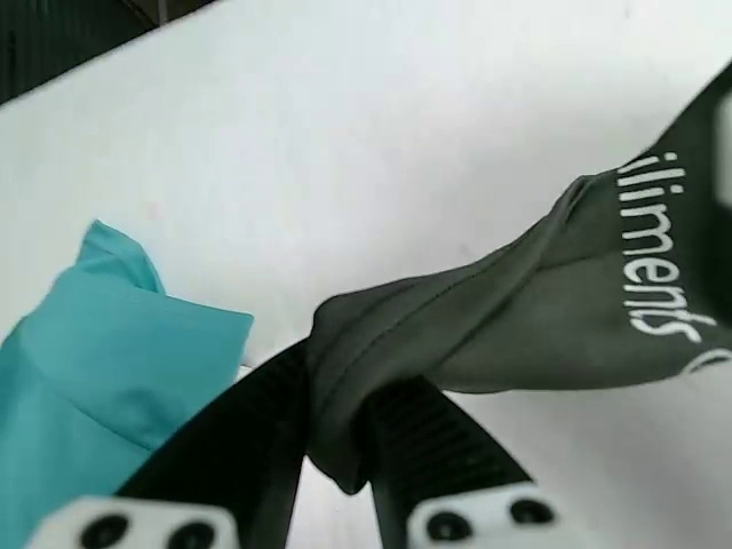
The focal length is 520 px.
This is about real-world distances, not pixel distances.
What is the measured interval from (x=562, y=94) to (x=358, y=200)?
146 millimetres

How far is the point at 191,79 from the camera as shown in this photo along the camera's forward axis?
0.423m

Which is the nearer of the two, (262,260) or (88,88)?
(262,260)

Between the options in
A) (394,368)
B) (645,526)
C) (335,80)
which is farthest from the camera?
(335,80)

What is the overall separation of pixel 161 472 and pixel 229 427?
1.5cm

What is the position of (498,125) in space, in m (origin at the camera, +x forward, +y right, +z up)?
(0.337, 0.086, 0.096)

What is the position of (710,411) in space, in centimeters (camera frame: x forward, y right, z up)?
(26.0, 17.4, -6.9)

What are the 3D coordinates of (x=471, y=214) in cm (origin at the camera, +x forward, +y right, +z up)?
(32.4, 6.7, 3.7)

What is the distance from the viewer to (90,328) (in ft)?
0.920

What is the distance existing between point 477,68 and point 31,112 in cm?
39.7

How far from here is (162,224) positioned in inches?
15.36

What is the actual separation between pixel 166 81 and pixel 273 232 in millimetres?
179

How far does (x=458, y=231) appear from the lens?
1.063 feet

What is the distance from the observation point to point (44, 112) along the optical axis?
1.520 feet

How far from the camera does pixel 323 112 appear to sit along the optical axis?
0.378 meters

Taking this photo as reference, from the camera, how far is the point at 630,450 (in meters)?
0.266

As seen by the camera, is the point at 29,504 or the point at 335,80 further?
the point at 335,80

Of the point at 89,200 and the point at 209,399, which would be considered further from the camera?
the point at 89,200

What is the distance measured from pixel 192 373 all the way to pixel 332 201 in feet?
0.481

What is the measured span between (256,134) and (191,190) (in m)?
0.065

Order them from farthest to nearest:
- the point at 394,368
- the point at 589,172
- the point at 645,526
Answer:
1. the point at 589,172
2. the point at 645,526
3. the point at 394,368

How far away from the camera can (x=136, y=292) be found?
0.298 meters

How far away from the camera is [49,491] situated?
0.264 m
